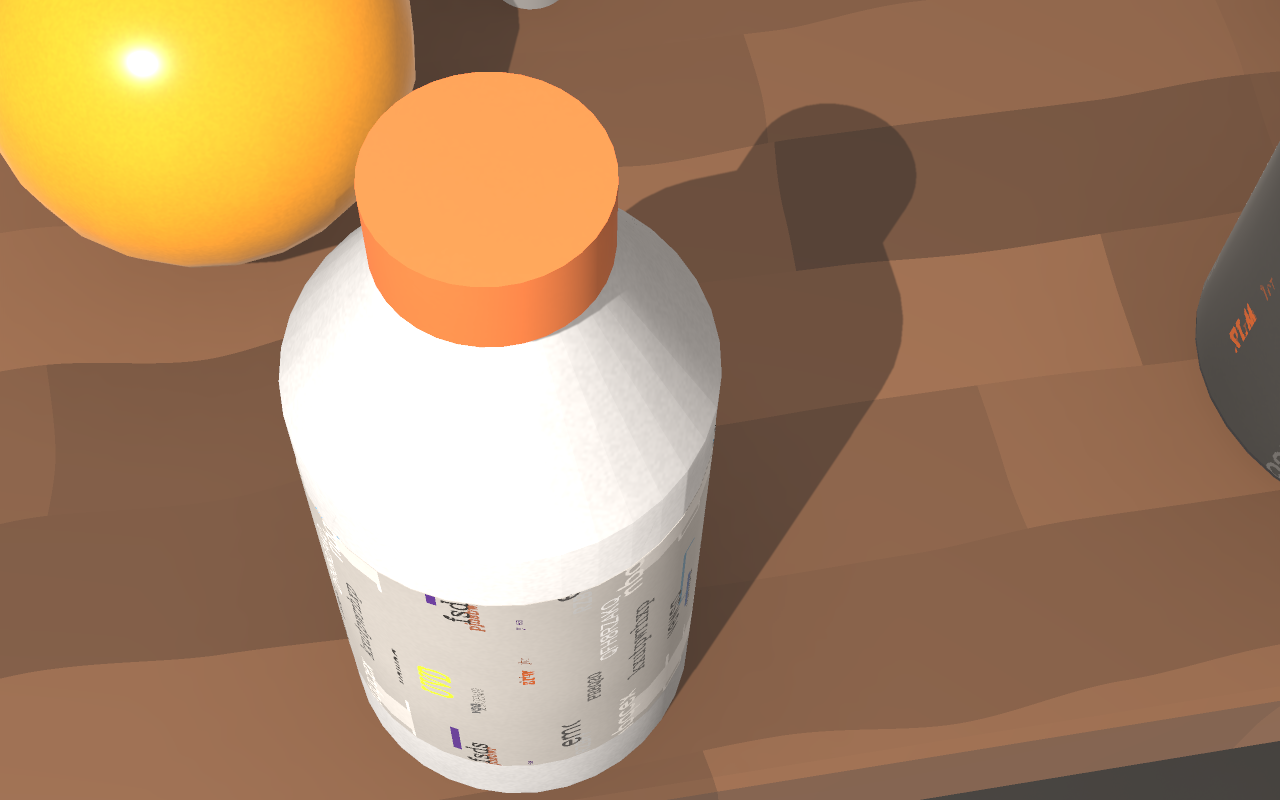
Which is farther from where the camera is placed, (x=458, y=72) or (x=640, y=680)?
(x=458, y=72)

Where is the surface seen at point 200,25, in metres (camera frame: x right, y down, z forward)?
(-0.073, -0.062, 0.313)

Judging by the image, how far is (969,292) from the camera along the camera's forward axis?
373 millimetres

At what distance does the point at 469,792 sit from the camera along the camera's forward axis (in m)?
0.321

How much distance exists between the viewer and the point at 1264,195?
32.9 cm

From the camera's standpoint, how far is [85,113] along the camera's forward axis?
315 mm

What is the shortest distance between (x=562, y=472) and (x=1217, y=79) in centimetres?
22.6

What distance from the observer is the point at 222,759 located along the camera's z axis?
1.060ft

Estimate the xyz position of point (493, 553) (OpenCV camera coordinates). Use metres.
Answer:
(-0.018, 0.019, 0.237)

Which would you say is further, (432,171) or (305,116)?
(305,116)

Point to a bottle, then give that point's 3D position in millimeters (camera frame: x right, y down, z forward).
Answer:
(505, 436), at (-16, 4, 228)

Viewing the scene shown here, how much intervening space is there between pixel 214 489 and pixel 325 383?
118 millimetres

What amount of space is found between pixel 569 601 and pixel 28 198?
18.2 centimetres

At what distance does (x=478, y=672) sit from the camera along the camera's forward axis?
0.272 m

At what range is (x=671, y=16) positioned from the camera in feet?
1.327

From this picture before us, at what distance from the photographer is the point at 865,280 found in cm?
37.3

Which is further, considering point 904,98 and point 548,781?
point 904,98

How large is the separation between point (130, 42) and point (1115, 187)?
196 mm
